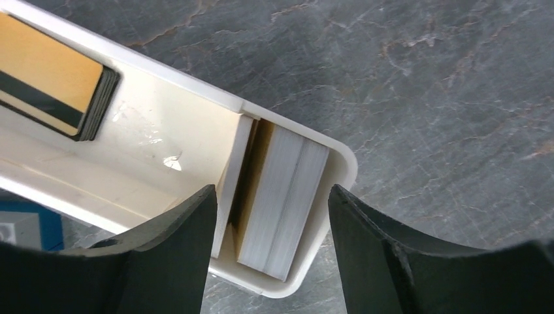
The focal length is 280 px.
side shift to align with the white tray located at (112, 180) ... 114 mm left
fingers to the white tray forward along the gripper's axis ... 32 mm
